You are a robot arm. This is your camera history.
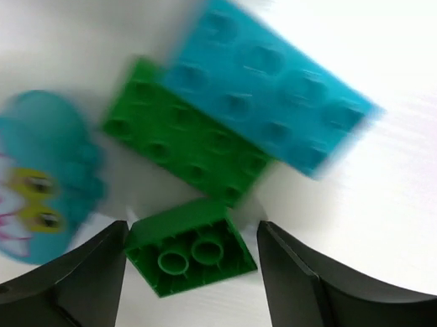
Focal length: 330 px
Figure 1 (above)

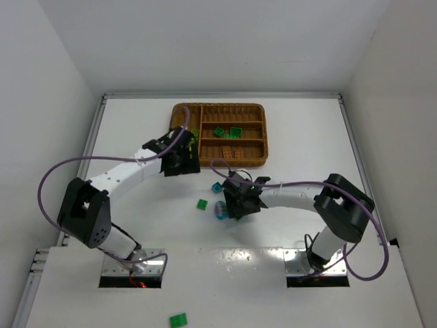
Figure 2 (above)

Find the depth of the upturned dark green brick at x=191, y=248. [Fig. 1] Its depth is about 13.1 centimetres.
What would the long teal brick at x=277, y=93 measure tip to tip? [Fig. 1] Roughly 6.0 centimetres at its longest.
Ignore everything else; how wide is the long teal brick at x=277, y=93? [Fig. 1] 3.0 centimetres wide.
